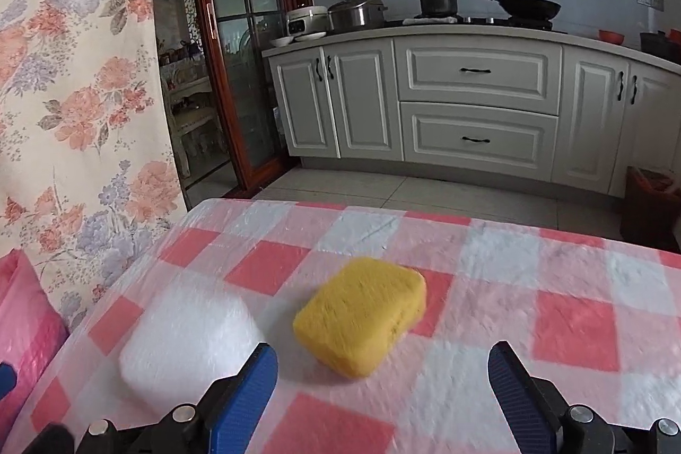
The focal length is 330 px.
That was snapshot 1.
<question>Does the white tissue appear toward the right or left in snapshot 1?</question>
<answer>left</answer>
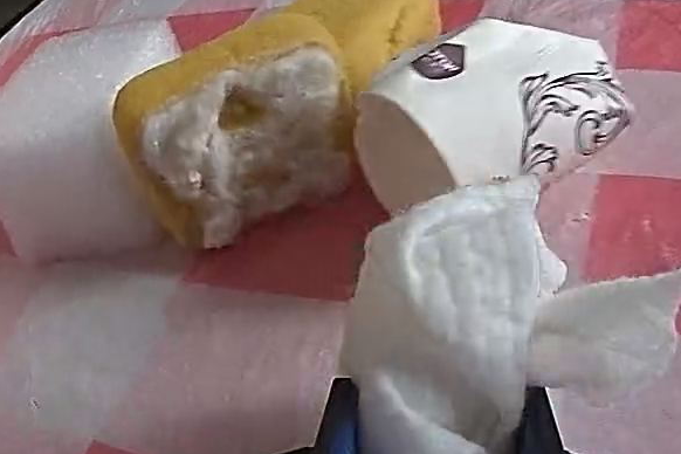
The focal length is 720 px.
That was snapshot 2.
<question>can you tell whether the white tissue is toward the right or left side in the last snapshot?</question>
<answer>right</answer>
